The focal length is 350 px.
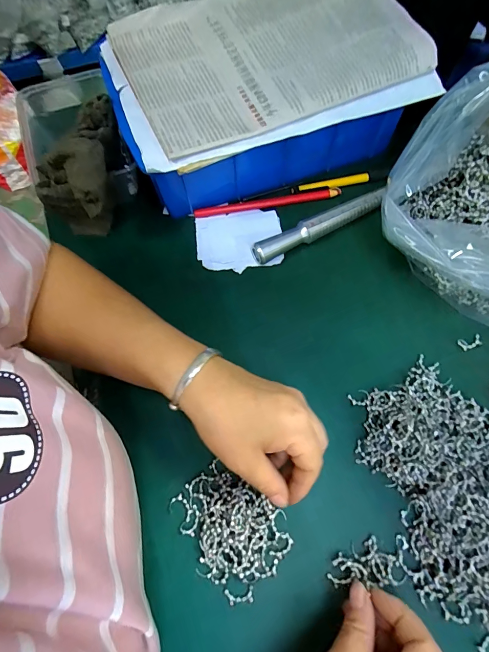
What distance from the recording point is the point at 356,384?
0.319m

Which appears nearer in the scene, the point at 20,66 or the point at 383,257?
the point at 383,257

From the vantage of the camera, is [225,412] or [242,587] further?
[242,587]

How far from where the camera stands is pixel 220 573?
26.8 cm

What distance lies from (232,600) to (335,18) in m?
0.513

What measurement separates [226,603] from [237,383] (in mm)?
173

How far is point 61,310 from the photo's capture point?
0.242 meters

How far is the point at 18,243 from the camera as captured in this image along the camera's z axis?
0.243 metres

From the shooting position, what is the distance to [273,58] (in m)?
0.331

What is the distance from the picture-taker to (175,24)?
35.6cm

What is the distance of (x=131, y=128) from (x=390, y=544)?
16.66 inches

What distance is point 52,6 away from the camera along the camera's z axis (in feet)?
5.376

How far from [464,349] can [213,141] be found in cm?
29.6

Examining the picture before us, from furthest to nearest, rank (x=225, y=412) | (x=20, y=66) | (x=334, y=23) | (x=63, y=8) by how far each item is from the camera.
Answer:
(x=20, y=66)
(x=63, y=8)
(x=334, y=23)
(x=225, y=412)

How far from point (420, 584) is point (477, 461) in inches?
4.08

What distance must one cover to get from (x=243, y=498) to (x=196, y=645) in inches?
4.10

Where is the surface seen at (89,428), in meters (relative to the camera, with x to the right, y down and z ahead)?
(-0.091, 0.060, 0.204)

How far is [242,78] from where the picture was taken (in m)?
0.326

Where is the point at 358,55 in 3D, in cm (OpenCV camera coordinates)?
(10.4, -24.8, 31.9)

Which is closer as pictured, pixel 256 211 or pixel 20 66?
pixel 256 211

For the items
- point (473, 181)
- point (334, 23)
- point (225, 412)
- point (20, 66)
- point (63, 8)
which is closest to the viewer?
point (225, 412)

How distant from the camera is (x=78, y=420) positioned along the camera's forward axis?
197 mm

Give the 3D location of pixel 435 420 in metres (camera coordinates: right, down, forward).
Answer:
(0.161, 0.079, 0.293)
